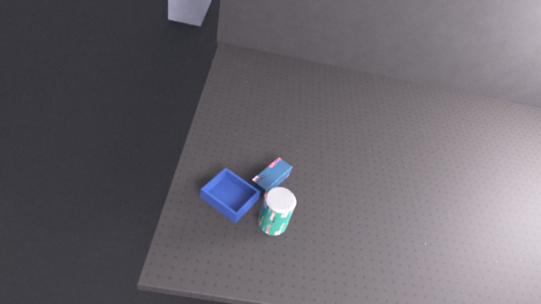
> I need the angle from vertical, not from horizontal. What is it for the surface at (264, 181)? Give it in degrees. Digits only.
90
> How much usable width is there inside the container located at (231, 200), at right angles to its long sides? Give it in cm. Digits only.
9
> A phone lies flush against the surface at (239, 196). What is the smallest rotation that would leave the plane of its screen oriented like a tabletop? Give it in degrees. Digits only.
0
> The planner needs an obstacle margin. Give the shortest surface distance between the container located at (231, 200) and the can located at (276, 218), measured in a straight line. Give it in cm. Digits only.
3
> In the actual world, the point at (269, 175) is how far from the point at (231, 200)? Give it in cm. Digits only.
13
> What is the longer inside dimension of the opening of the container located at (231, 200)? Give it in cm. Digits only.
11
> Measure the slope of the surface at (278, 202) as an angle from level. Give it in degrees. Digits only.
0
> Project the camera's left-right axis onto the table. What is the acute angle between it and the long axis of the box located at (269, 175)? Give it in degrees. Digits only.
51
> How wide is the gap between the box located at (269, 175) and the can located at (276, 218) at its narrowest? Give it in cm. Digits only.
4
